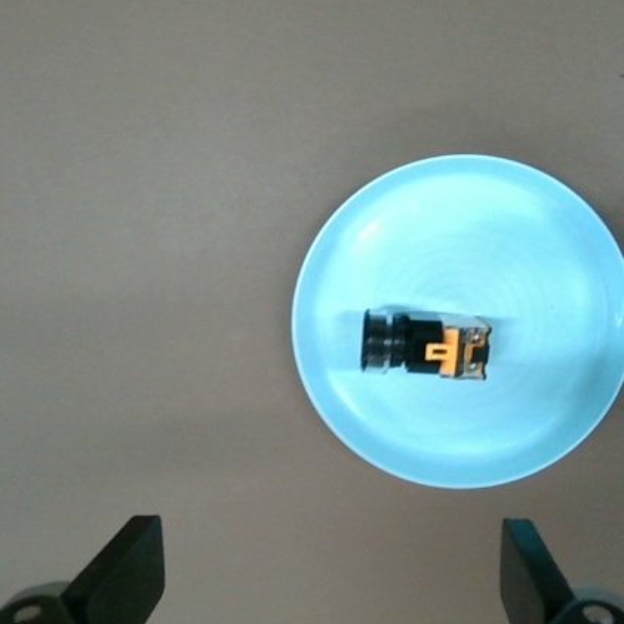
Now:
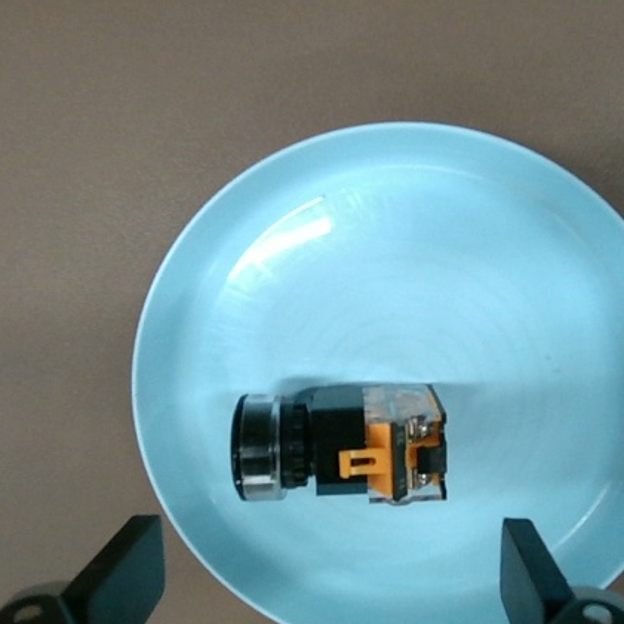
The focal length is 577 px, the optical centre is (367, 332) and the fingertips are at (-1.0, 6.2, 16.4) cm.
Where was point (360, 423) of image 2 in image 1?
[440, 329]
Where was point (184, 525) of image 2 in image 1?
[315, 393]
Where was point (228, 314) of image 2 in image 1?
[355, 261]
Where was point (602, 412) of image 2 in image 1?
[581, 344]
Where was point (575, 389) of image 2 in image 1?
[567, 327]
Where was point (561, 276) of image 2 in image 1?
[565, 258]
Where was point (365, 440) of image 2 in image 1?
[442, 339]
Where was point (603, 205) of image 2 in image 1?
[596, 217]
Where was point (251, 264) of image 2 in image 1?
[373, 231]
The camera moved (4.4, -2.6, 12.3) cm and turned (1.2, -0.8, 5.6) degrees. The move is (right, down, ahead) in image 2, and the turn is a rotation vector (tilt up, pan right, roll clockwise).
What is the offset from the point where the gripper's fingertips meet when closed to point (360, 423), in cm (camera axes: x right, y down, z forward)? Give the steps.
Match in image 1: (440, 329)
Lens distortion: small
With the camera's turn undone = (440, 329) rotated by (-1.2, 0.8, -5.6) degrees = (448, 334)
Disparity in y = 334 - 423 = -89 px
Pixels from centre = 334 - 332 = 2 px
Depth = (focal length * move down - pixels from centre * move ahead) / disparity = (577 * (-2.6) - 2 * 12.3) / (-89) = (-1500.2 - 24.6) / (-89) = -1524.8 / (-89) = 17.1 cm
Right of the camera = (x - centre x) * depth / focal length = (360 - 367) * 17.1 / 577 = -0.2 cm
Down from the camera = (y - centre y) * depth / focal length = (423 - 332) * 17.1 / 577 = 2.7 cm
From the fingertips = (right, down, depth) - fingertips = (-0.2, 2.7, 17.1) - (-1.0, 6.2, 16.4) = (0.8, -3.5, 0.7) cm
Between the fingers? no
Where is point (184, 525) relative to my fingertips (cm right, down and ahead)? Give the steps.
Match in image 1: (315, 393)
Lens distortion: small
With the camera's turn undone = (315, 393) rotated by (-1.2, 0.8, -5.6) degrees = (330, 410)
Disparity in x = 330 - 184 = 146 px
Pixels from centre = 330 - 367 = -37 px
Depth = (focal length * move right - pixels from centre * move ahead) / disparity = (577 * 4.4 - (-37) * 12.3) / 146 = (2538.8 - (-455.1)) / 146 = 2993.9 / 146 = 20.5 cm
Right of the camera = (x - centre x) * depth / focal length = (184 - 367) * 20.5 / 577 = -6.5 cm
Down from the camera = (y - centre y) * depth / focal length = (525 - 332) * 20.5 / 577 = 6.9 cm
From the fingertips = (right, down, depth) - fingertips = (-6.5, 6.9, 20.5) - (-1.0, 6.2, 16.4) = (-5.5, 0.7, 4.1) cm
Between the fingers? no
